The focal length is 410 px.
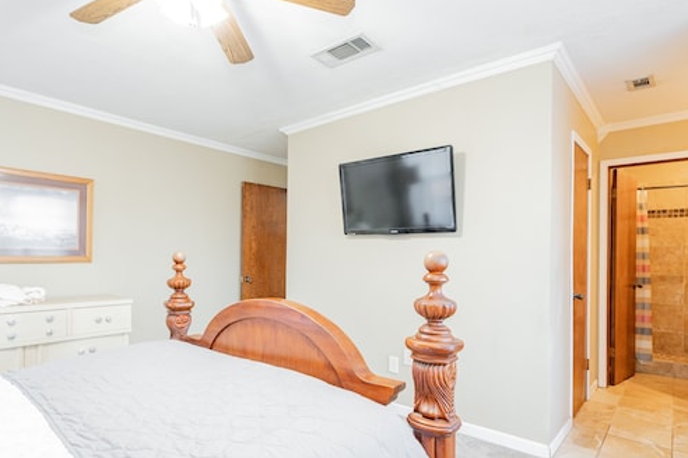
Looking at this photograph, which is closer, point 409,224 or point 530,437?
point 530,437

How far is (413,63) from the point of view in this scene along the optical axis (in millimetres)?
2667

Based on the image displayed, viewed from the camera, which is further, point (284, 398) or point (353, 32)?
point (353, 32)

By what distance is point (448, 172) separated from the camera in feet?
9.01

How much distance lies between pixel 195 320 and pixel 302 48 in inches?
111

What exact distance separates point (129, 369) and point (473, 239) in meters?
2.13

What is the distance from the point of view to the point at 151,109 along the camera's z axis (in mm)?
3371

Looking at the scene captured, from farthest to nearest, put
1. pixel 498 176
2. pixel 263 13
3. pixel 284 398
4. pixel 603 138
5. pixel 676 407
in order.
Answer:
pixel 603 138 → pixel 676 407 → pixel 498 176 → pixel 263 13 → pixel 284 398

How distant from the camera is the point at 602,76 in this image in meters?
2.86

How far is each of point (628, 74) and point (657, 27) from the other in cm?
60

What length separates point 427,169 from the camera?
2.84 meters

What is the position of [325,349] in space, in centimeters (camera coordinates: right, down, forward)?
(-7, 42, 137)

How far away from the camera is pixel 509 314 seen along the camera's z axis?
8.35 ft

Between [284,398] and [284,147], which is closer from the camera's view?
[284,398]

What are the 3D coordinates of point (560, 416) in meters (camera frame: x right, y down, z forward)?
(1.38, 1.21, 2.62)

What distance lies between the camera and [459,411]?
2.70 meters

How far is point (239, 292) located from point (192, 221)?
97 cm

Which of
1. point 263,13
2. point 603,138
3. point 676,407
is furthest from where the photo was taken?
point 603,138

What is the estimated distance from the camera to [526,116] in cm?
257

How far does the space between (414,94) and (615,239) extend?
2.37 meters

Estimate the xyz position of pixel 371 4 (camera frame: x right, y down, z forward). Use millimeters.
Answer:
(125, -1090, 2071)

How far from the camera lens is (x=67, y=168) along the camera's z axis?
127 inches

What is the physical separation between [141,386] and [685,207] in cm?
565
